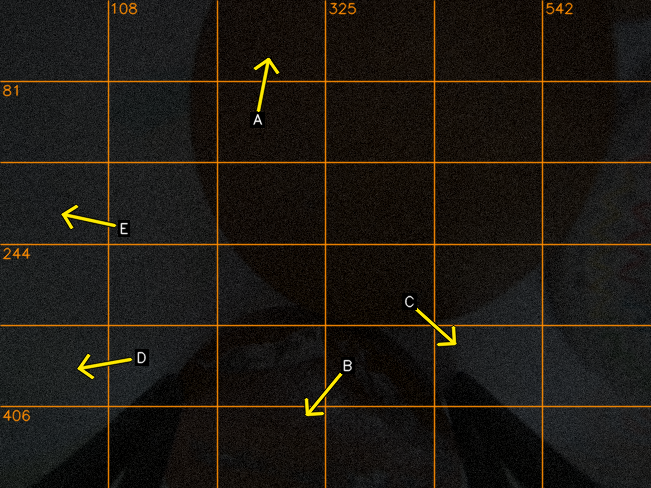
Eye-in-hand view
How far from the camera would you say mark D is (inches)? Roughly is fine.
4
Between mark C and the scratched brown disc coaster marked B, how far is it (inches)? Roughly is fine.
2
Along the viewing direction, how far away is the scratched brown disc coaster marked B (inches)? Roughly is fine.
4
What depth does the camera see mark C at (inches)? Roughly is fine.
4
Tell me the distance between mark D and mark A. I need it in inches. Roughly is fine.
5
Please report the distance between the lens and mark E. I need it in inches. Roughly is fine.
4
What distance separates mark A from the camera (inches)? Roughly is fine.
3
